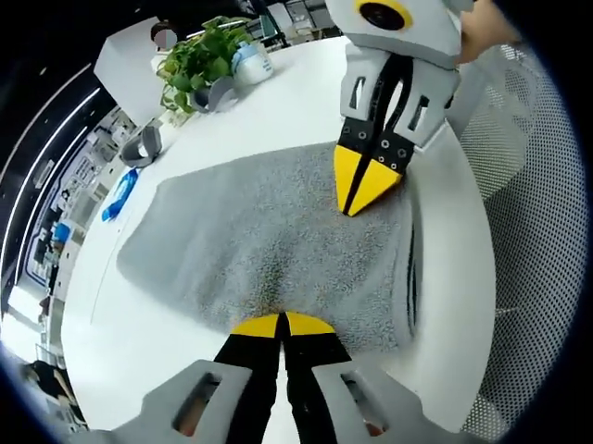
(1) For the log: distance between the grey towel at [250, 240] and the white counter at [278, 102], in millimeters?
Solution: 317 mm
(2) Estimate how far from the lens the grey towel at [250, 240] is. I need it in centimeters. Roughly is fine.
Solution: 15 cm
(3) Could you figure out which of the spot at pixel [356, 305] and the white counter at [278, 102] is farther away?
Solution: the white counter at [278, 102]
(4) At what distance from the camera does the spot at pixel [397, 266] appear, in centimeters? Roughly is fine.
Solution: 11 cm
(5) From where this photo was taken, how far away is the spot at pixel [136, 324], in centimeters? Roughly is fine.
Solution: 17 cm
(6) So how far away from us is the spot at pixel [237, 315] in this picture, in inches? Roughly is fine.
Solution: 5 in
